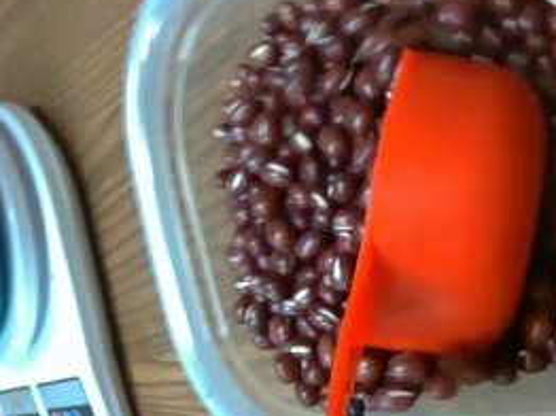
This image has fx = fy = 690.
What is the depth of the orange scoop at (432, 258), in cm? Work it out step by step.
Actual span ≈ 3.1 cm
Endpoints: (364, 244), (524, 277)
Span in the image = √((524 - 364)² + (277 - 244)²) = 163 px
Distance = focal length · actual span / span in the image = 690 · 3.1 / 163 = 13.1 cm
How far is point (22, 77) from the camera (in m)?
0.40
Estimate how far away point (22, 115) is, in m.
0.36
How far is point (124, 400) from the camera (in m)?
0.35
